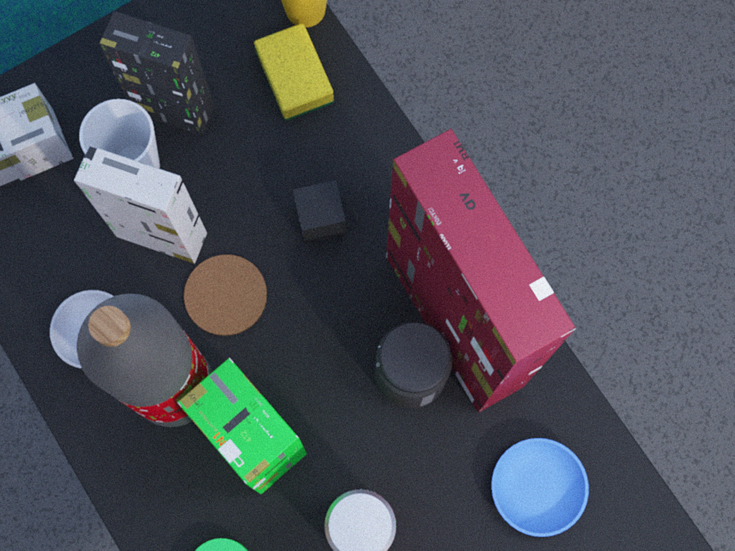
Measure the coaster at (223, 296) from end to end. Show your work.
Actual size ≈ 8.9 cm
Edges: (196, 324), (254, 265)
Size in pixels = √((254 - 196)² + (324 - 265)²) = 83 px
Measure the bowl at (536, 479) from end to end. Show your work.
Actual size ≈ 9.8 cm
Edges: (518, 443), (562, 531)
Size in pixels = √((562 - 518)² + (531 - 443)²) = 98 px
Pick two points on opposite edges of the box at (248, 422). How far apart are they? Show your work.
Actual size ≈ 6.1 cm
Edges: (217, 449), (269, 405)
Size in pixels = √((269 - 217)² + (449 - 405)²) = 68 px
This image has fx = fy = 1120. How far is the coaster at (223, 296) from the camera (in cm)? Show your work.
Distance = focal length × actual size / size in pixels = 1120 × 8.9 / 83 = 120.1 cm
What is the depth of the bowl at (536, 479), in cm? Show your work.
Distance = focal length × actual size / size in pixels = 1120 × 9.8 / 98 = 112.0 cm
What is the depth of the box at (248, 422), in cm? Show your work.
Distance = focal length × actual size / size in pixels = 1120 × 6.1 / 68 = 100.5 cm
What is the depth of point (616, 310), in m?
2.02
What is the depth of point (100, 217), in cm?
123.1
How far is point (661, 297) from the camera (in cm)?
202.1
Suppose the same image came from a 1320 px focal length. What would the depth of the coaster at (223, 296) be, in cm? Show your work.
Distance = focal length × actual size / size in pixels = 1320 × 8.9 / 83 = 141.5 cm
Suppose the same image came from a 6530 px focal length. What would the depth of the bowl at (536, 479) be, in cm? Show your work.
Distance = focal length × actual size / size in pixels = 6530 × 9.8 / 98 = 653.0 cm
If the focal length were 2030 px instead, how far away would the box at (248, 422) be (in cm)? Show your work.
Distance = focal length × actual size / size in pixels = 2030 × 6.1 / 68 = 182.1 cm
